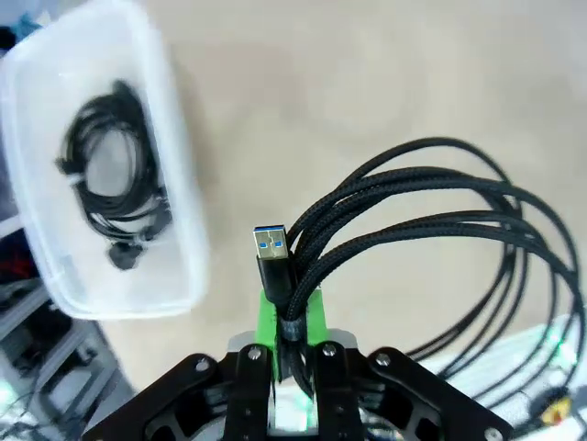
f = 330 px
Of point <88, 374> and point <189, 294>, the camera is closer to point <189, 294>.
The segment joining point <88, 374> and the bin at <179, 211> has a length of 66.5 inches.
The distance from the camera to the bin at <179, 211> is 11.6 inches.
